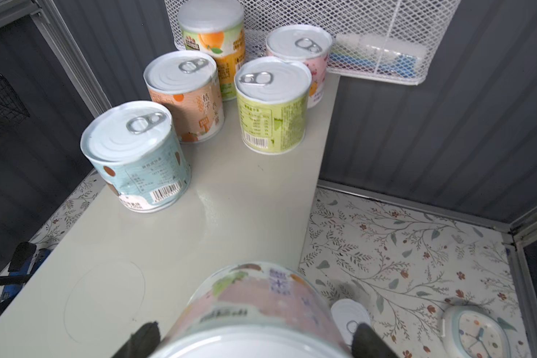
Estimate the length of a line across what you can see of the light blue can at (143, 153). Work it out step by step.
Physical size ≈ 6.8 cm
Opposite edges: (107, 182), (174, 129)
Size in the image = √((174 − 107)² + (182 − 129)²) = 85 px
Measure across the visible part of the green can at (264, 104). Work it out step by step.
Physical size ≈ 6.7 cm
Opposite edges: (237, 101), (306, 110)
Size in the image = √((306 − 237)² + (110 − 101)²) = 70 px
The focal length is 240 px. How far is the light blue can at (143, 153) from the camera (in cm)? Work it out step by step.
Distance = focal length × physical size / size in the image = 240 × 6.8 / 85 = 19.2 cm
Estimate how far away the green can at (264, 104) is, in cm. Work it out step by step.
Distance = focal length × physical size / size in the image = 240 × 6.7 / 70 = 23.0 cm
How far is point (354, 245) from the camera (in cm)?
58.0
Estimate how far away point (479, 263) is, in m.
0.540
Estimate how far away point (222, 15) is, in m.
0.266
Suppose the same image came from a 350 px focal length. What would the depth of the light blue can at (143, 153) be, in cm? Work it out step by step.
Distance = focal length × physical size / size in the image = 350 × 6.8 / 85 = 28.0 cm
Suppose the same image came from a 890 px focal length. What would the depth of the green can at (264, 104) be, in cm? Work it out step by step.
Distance = focal length × physical size / size in the image = 890 × 6.7 / 70 = 85.2 cm
